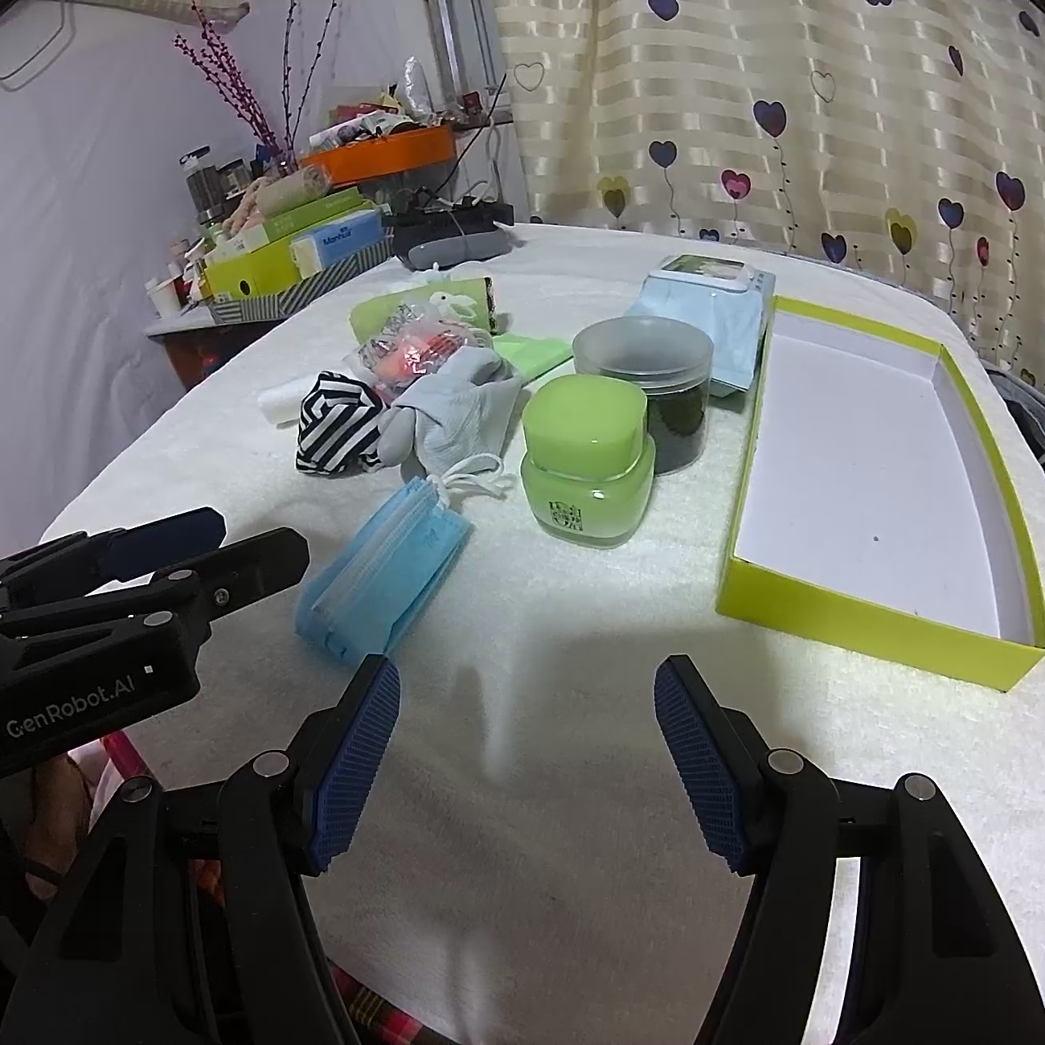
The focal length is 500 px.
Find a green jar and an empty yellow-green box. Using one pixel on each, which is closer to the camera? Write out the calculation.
Green jar: at (591, 467), depth: about 18.3 cm
Empty yellow-green box: at (872, 620), depth: about 14.3 cm
Compare the depths: 14.3 < 18.3
Answer: empty yellow-green box
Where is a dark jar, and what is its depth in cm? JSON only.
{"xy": [655, 387], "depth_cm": 20.2}
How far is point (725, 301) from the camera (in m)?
0.247
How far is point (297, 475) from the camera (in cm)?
28.6
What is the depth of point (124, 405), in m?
0.891
